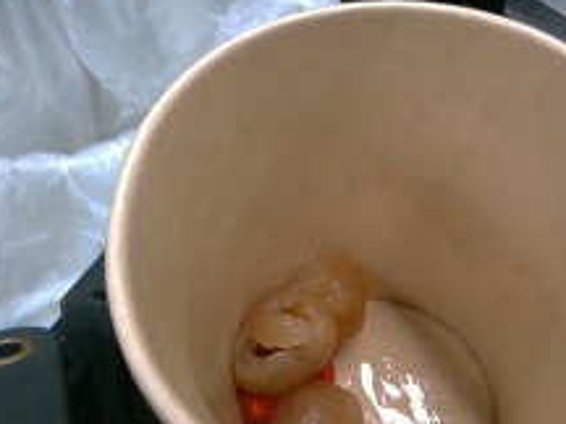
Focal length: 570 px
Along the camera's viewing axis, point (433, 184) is 11.9 cm out.
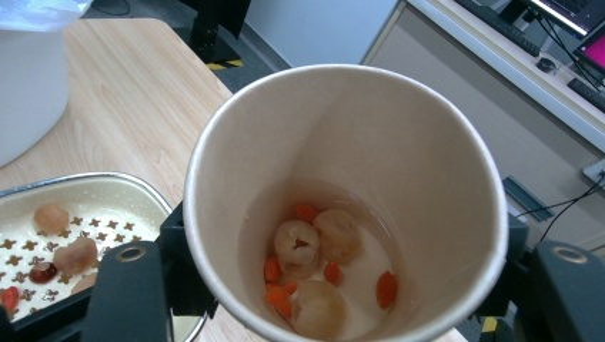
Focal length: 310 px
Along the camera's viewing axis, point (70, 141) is 36.7 cm out.
